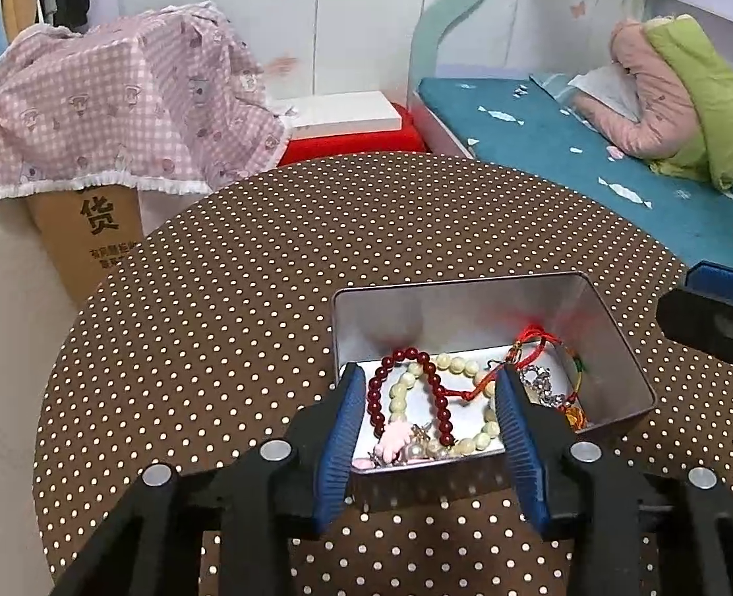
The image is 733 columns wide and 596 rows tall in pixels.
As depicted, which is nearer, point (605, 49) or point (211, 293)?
point (211, 293)

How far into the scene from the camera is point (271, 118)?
3.874 ft

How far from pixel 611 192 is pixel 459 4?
94.1cm

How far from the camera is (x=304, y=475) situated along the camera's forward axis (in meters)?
0.07

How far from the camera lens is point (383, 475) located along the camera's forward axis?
141mm

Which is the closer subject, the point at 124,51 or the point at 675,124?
the point at 124,51

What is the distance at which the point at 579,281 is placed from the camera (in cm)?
20.9

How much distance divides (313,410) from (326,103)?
148.1 centimetres

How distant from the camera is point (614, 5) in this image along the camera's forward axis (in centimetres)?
121.1

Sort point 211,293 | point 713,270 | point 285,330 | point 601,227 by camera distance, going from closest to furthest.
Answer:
point 713,270 → point 285,330 → point 211,293 → point 601,227

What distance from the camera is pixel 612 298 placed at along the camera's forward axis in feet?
0.93

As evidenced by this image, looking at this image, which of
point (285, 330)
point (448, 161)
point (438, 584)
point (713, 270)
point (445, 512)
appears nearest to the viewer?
point (713, 270)

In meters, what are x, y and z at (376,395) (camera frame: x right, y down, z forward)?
(0.005, 0.056, 0.228)

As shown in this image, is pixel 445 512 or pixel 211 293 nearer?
pixel 445 512

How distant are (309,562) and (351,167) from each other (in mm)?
365

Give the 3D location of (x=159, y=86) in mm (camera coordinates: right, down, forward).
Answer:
(-456, -426, 688)

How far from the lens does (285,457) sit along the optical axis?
0.08m

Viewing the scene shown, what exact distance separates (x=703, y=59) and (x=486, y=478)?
146.8 centimetres

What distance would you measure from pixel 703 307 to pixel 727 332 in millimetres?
13

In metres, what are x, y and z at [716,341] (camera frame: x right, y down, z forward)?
(0.102, 0.015, 0.086)

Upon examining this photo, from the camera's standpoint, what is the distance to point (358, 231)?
0.34 metres

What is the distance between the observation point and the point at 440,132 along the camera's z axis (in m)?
1.24

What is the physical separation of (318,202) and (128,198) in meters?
0.69
